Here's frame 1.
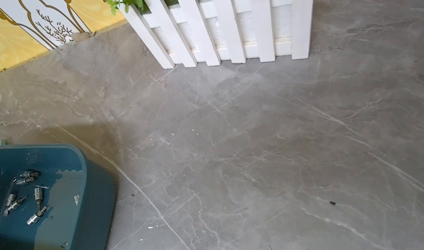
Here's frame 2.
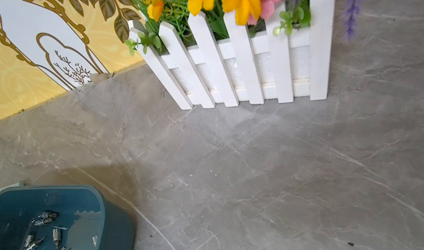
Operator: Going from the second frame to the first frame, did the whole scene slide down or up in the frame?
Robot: up
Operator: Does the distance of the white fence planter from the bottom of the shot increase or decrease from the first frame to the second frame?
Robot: decrease
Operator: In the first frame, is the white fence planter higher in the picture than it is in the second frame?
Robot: yes
